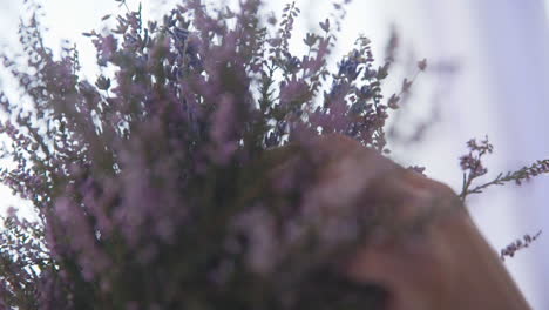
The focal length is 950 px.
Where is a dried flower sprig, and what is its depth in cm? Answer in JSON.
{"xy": [519, 246], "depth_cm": 51.5}
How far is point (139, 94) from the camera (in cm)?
44.0
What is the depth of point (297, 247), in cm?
31.9
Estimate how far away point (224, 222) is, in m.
0.349
